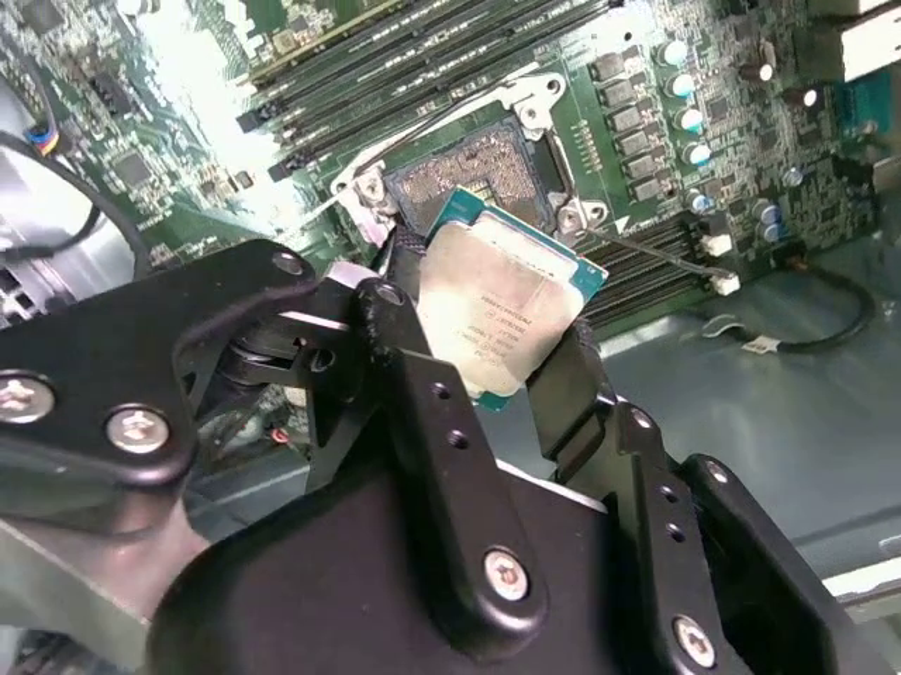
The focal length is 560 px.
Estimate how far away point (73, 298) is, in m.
0.270
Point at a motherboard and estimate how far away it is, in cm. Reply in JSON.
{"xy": [668, 125], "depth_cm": 22.8}
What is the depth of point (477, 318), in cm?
14.8
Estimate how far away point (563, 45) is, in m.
0.213
